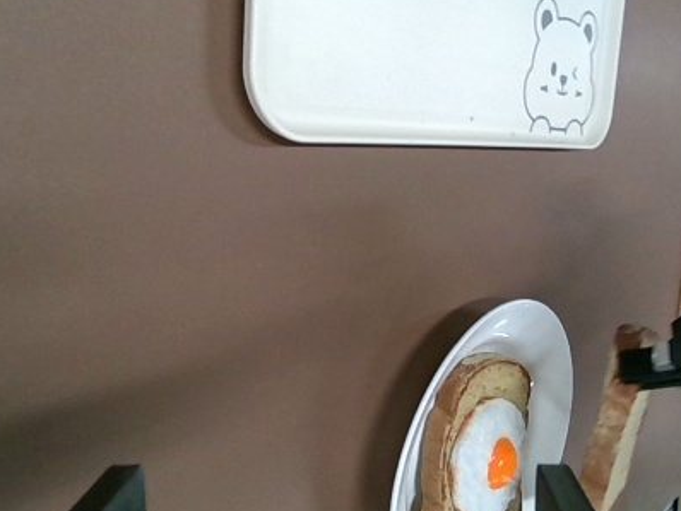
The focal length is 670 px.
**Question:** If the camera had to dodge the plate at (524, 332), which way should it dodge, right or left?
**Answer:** Left

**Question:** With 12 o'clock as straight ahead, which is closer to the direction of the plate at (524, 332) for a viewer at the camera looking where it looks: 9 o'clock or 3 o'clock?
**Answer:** 3 o'clock

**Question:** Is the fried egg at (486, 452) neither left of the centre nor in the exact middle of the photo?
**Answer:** Yes

